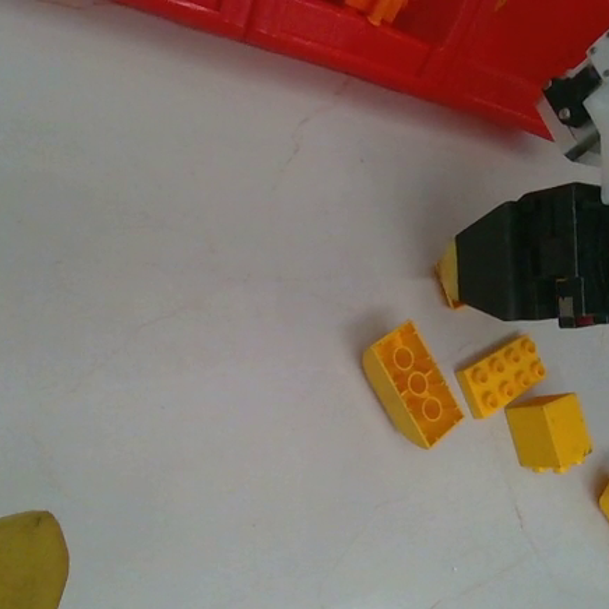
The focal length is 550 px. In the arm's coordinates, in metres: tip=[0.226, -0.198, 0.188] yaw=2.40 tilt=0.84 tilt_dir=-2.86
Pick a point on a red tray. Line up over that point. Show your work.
Red tray: at (482, 56)
Going straight down, the gripper lands at: (142, 498)
Gap right in the picture: about 0.167 m
Gap up in the picture: about 0.249 m
Picture right, in the arm's axes = (cos(yaw), sin(yaw)) = (cos(2.40), sin(2.40)) = (-0.737, 0.675)
Picture up, in the arm's axes = (-sin(yaw), cos(yaw)) = (-0.675, -0.737)
Move = gap right * picture right + gap up * picture up = 0.167 * (-0.737, 0.675) + 0.249 * (-0.675, -0.737) = (-0.291, -0.071) m
Goal = tip + move = (0.226, -0.198) + (-0.291, -0.071) = (-0.065, -0.269) m
Distance to move = sqrt((-0.291)^2 + (-0.071)^2) = 0.300 m
Lined up before moving (within 0.02 m)? 0.300 >= 0.02, so no
